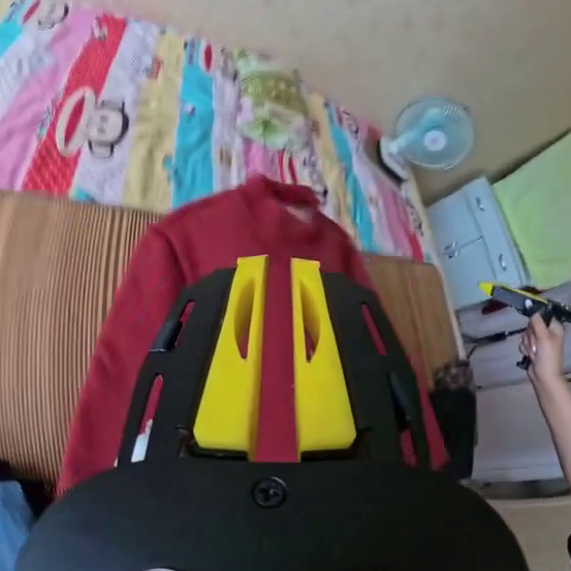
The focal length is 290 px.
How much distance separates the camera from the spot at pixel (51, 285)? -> 38.6 cm
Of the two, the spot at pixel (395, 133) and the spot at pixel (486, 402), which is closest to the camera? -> The spot at pixel (395, 133)
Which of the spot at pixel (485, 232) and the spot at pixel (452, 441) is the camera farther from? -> The spot at pixel (485, 232)
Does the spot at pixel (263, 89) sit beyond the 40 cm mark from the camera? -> Yes
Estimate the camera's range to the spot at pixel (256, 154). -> 81.4 cm
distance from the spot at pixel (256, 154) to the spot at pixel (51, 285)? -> 65.5 cm
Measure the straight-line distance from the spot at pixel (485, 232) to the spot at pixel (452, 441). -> 177.2 cm
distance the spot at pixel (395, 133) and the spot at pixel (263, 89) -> 67.3 cm
